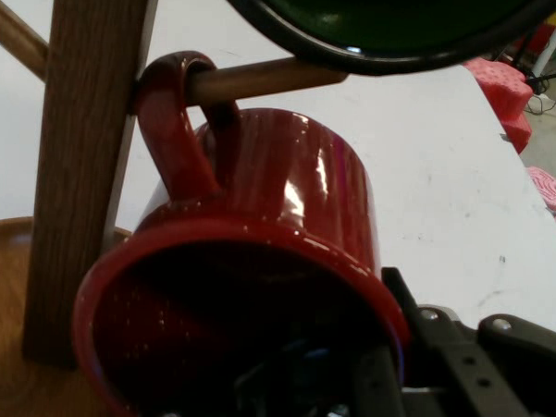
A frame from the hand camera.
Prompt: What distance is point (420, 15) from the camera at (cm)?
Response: The depth is 11.8 centimeters.

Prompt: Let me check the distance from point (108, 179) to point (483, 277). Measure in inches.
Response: It's about 11.6 inches.

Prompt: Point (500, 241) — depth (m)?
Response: The camera is 0.434 meters from point (500, 241).

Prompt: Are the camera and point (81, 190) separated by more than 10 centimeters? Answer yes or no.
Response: Yes.

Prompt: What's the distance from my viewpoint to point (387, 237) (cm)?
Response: Close to 39.6 centimeters.

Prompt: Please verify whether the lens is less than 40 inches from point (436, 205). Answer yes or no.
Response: Yes.

